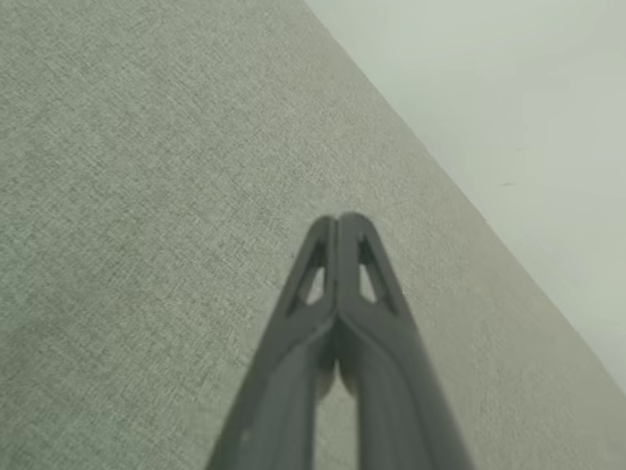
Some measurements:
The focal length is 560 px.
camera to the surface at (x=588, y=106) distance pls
0.60 m
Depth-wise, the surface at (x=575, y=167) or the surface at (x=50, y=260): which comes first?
the surface at (x=50, y=260)
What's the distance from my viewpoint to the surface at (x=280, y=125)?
0.31 m
